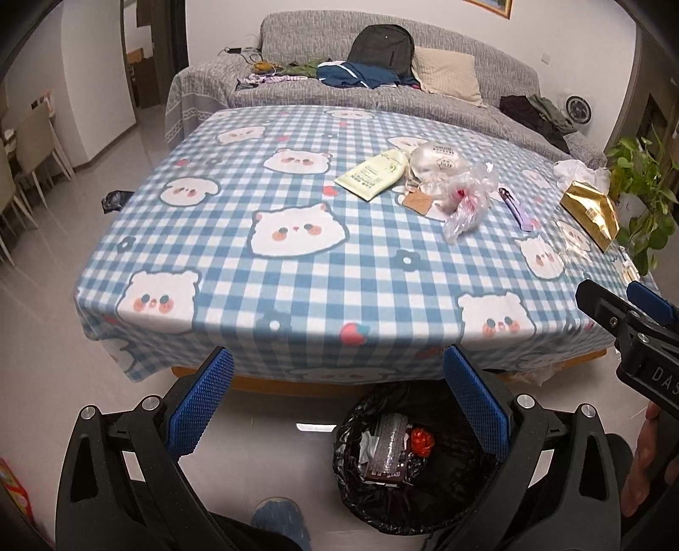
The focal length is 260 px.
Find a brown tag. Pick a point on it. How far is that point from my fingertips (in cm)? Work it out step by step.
Where the fingertips would meet: pixel (336, 346), depth ~ 13.1 cm
Brown tag: pixel (418, 201), depth ~ 31.6 cm
Forward = object depth - fingertip depth = 31.6 - 13.1 = 18.5 cm
Right of the fingertips ~ 10.5 cm
Down from the fingertips ~ -13.3 cm
Total distance = sqrt(forward**2 + right**2 + down**2) = sqrt(18.5**2 + 10.5**2 + (-13.3)**2) = 25.1 cm
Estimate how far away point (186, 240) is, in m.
0.258
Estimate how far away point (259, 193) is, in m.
0.313
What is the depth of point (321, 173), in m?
0.350
